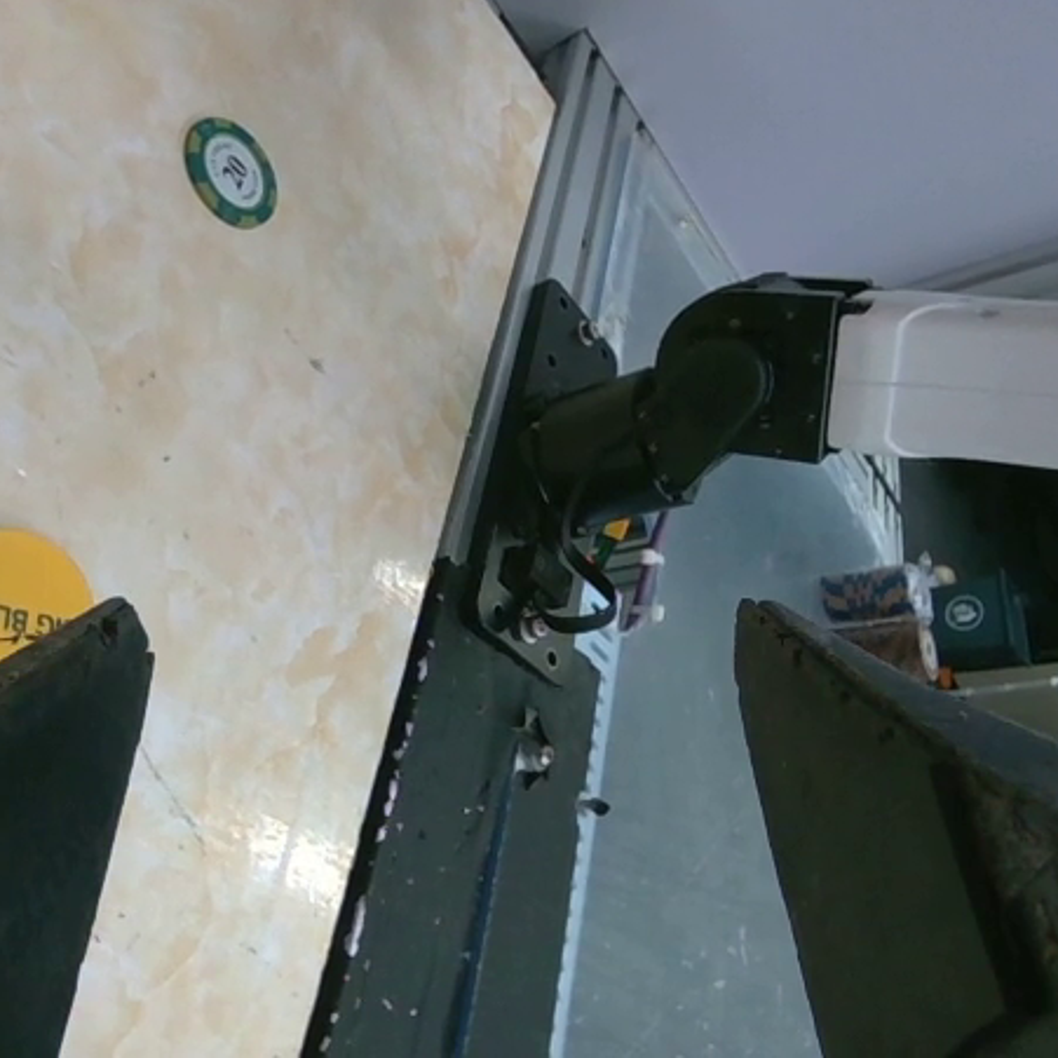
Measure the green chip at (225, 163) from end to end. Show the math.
Actual size ~ 4.0 cm
Opposite edges: (204, 121), (257, 226)
Apparent size = sqrt((257 - 204)**2 + (226 - 121)**2) = 118 px
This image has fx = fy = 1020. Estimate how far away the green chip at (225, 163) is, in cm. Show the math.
Distance = focal length * actual size / apparent size = 1020 * 4.0 / 118 = 34.6 cm
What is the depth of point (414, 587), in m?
0.39
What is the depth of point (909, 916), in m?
0.09
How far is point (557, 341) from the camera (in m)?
0.50
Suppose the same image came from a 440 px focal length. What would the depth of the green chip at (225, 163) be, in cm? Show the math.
Distance = focal length * actual size / apparent size = 440 * 4.0 / 118 = 14.9 cm
